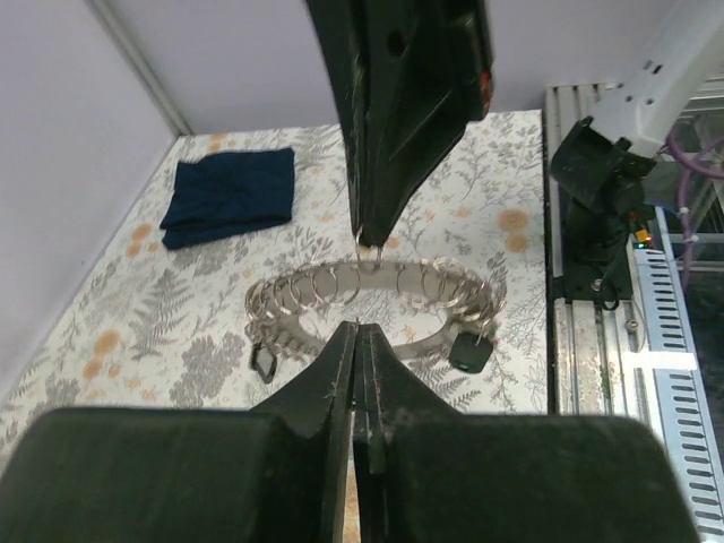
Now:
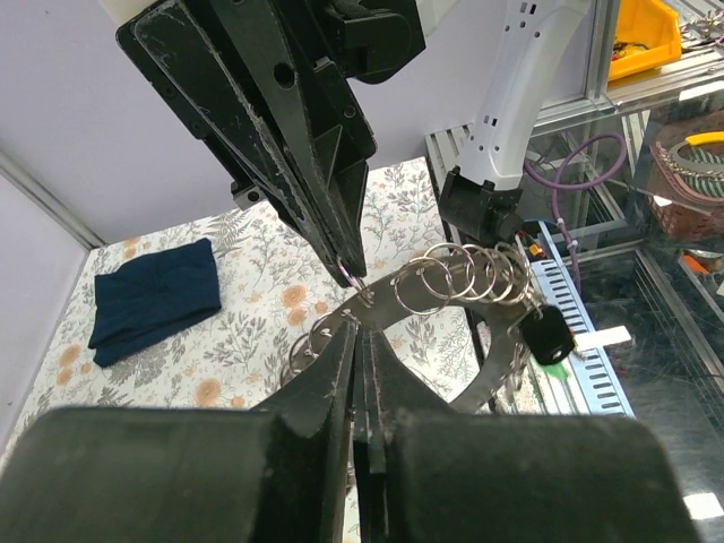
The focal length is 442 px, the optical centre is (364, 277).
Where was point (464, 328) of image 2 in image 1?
[540, 300]
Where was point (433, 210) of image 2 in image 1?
[536, 170]
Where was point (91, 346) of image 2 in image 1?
[161, 227]
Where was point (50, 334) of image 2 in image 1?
[128, 208]
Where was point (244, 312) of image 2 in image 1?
[313, 229]
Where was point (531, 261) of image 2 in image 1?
[634, 247]
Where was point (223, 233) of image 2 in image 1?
[308, 147]
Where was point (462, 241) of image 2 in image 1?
[561, 209]
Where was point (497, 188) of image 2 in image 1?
[631, 150]
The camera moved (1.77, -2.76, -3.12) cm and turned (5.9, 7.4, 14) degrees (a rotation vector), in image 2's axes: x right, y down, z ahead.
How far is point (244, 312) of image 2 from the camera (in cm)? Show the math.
In image 1: (313, 229)
Lens distortion: small
Without the rotation = (313, 229) rotated by (-5.9, -7.4, -14) degrees = (250, 295)
Parallax in y = 295 - 312 = -17 px
Pixels from centre = 295 - 277 = 18 px
Depth = (focal length · move down - pixels from centre · move ahead) / parallax = (442 · (-2.76) - 18 · (-3.12)) / (-17) = (-1219.92 - (-56.16)) / (-17) = -1163.76 / (-17) = 68.5 cm
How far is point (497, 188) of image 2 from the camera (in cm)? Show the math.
In image 1: (631, 150)
Lens distortion: small
Without the rotation = (631, 150) rotated by (-5.9, -7.4, -14) degrees = (523, 155)
Parallax in y = 155 - 188 = -33 px
Pixels from centre = 155 - 277 = -122 px
Depth = (focal length · move down - pixels from centre · move ahead) / parallax = (442 · (-2.76) - (-122) · (-3.12)) / (-33) = (-1219.92 - 380.64) / (-33) = -1600.56 / (-33) = 48.5 cm
